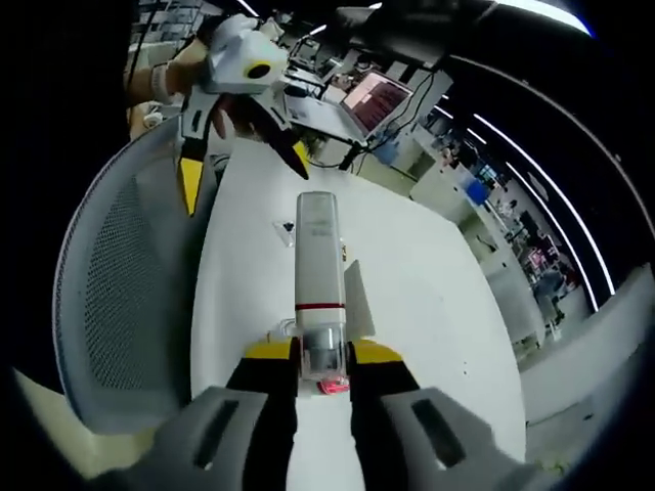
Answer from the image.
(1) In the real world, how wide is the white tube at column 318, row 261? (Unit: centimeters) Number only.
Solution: 2.8
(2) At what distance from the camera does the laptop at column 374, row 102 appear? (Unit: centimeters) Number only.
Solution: 59.8
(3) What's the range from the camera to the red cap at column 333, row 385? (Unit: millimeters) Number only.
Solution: 150
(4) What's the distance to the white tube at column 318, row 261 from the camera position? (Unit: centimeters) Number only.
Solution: 12.8
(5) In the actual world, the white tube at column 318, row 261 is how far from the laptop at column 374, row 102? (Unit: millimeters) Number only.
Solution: 699
